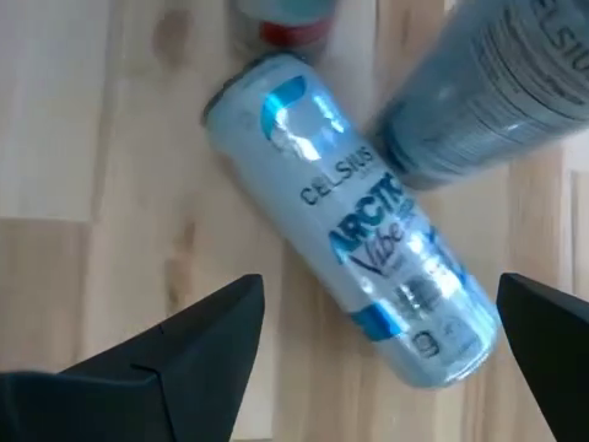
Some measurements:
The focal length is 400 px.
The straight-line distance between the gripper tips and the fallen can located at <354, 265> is 5 cm.
